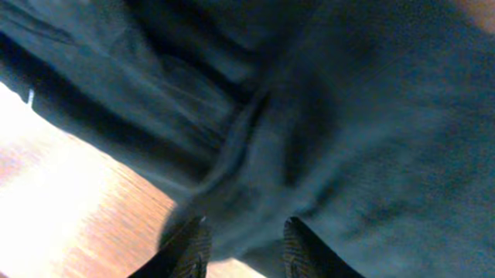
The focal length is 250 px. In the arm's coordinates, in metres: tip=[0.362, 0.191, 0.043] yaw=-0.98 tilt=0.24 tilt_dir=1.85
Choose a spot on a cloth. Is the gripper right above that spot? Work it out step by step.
Cloth: at (292, 107)
Spot straight below the gripper: (263, 175)
Error right in the image ≈ 0.012 m
Error up in the image ≈ 0.038 m
Image right, in the arm's axes = (cos(yaw), sin(yaw)) = (cos(-0.98), sin(-0.98)) = (0.557, -0.830)
Image up, in the arm's axes = (-sin(yaw), cos(yaw)) = (0.830, 0.557)
Move = error right * image right + error up * image up = 0.012 * (0.557, -0.830) + 0.038 * (0.830, 0.557) = (0.038, 0.011) m
New position = tip + move = (0.362, 0.191) + (0.038, 0.011) = (0.400, 0.202) m
Distance to move = sqrt(0.038^2 + 0.011^2) = 0.040 m
Lined up (within 0.02 m)? 0.040 >= 0.02, so no
